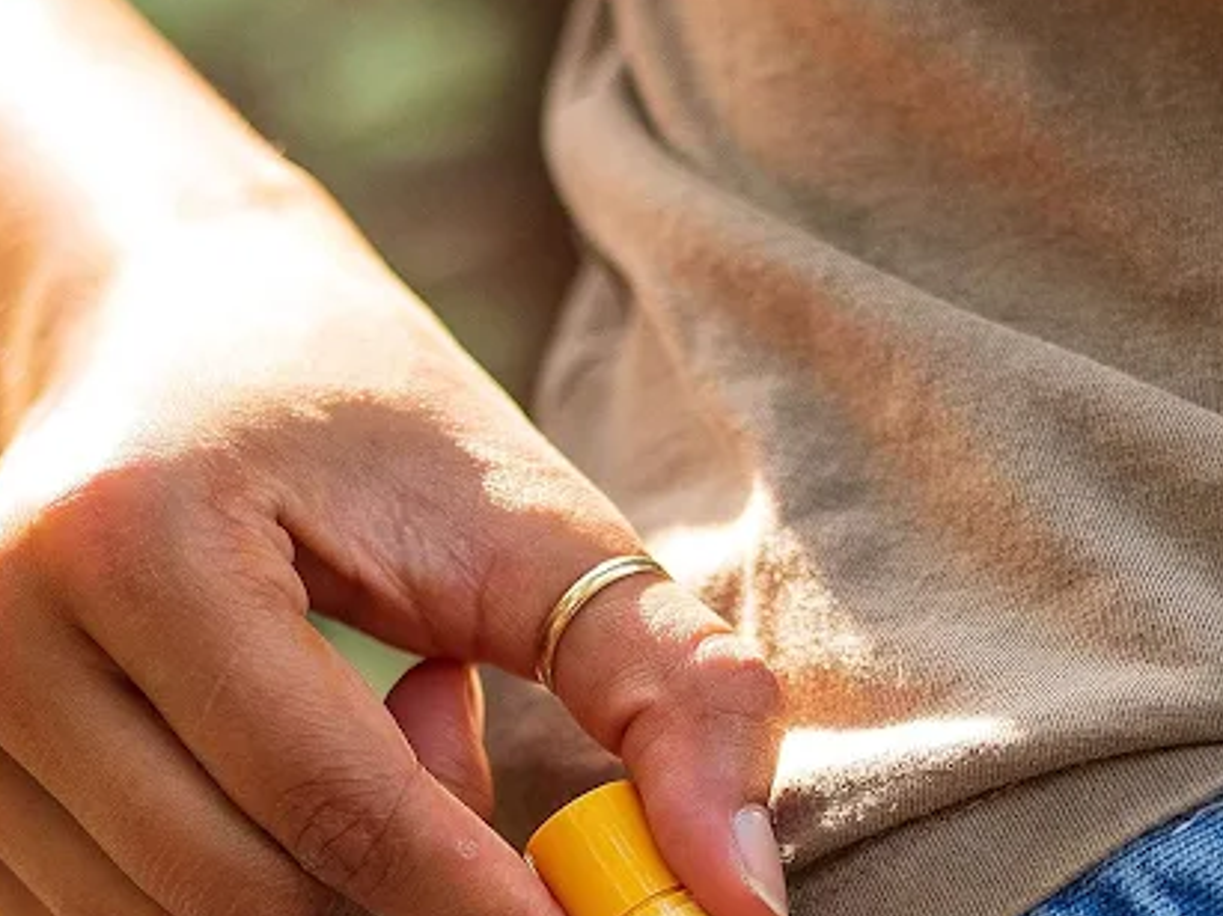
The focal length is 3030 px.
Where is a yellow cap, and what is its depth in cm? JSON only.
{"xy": [599, 858], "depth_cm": 36.8}
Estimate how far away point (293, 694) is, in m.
0.35
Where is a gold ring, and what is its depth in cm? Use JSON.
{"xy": [584, 599], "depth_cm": 36.7}
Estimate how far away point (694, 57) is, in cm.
43.1
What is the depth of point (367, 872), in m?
0.36
